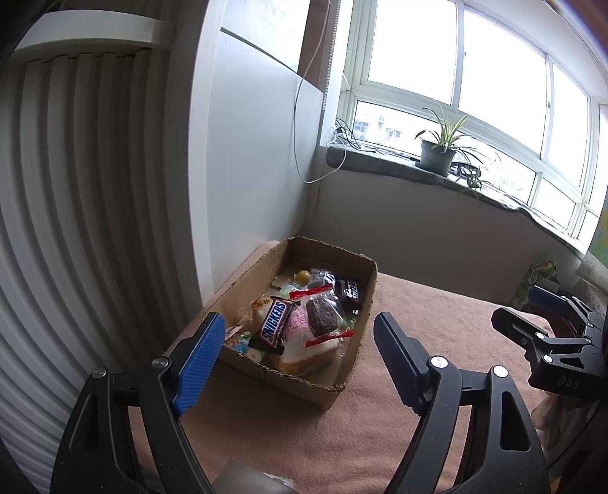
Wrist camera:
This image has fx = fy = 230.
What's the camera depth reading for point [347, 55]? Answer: Roughly 107 cm.
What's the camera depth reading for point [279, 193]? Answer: Roughly 57 cm.
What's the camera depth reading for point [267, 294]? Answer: Roughly 37 cm.
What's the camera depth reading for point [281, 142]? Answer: Roughly 48 cm.
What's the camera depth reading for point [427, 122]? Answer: Roughly 121 cm.
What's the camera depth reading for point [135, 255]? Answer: Roughly 32 cm.
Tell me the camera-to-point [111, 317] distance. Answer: 28 cm, roughly.
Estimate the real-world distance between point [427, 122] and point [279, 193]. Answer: Best guess: 132 cm.
